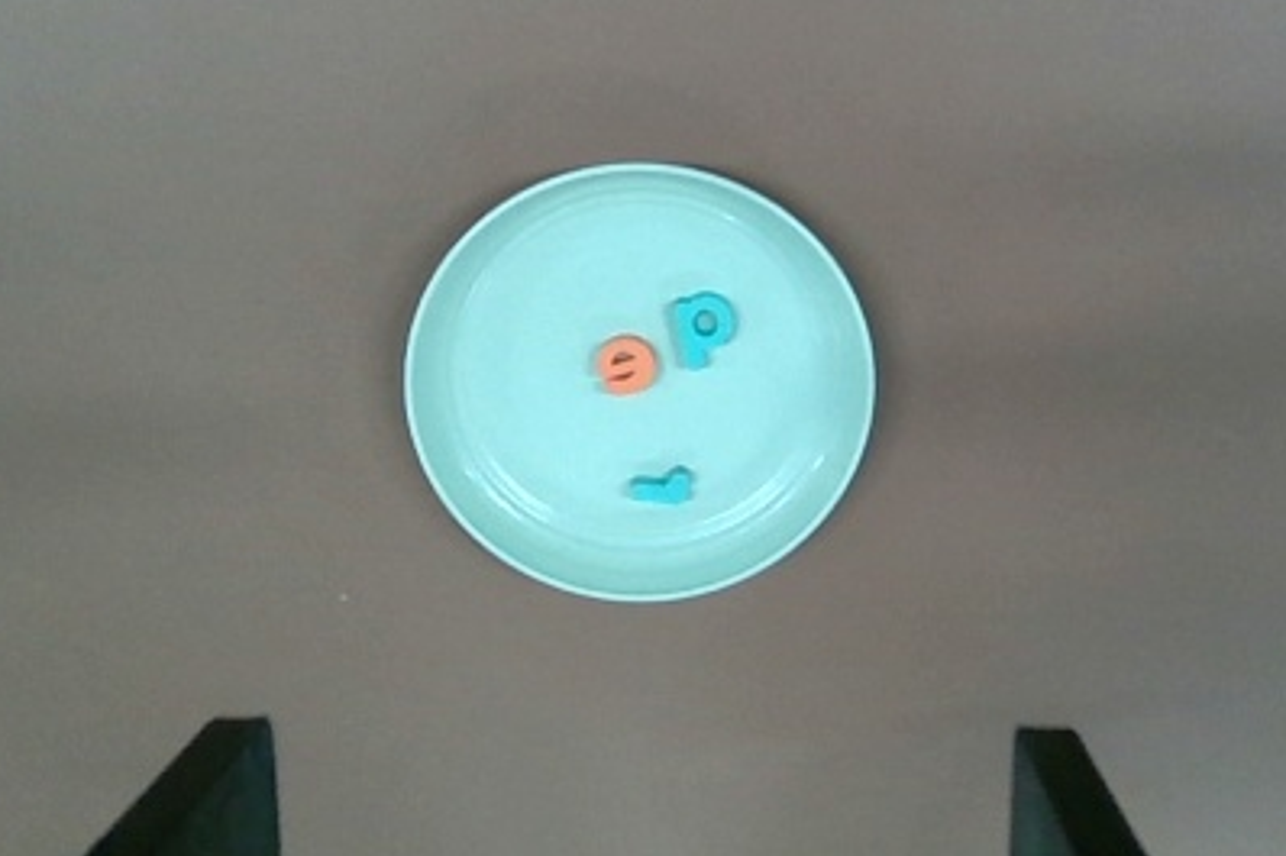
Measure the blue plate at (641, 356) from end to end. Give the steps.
Physical size ≈ 19.8 cm
Edge pixels: (405, 382), (874, 382)
Apparent size = 874 - 405 = 469 px
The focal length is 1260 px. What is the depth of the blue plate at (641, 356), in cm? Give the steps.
Distance from the camera = focal length × physical size / apparent size = 1260 × 19.8 / 469 = 53.2 cm
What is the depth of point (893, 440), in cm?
56.8
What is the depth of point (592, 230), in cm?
52.8
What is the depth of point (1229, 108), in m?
0.53
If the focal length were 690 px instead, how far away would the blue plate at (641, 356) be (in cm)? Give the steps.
Distance from the camera = focal length × physical size / apparent size = 690 × 19.8 / 469 = 29.1 cm
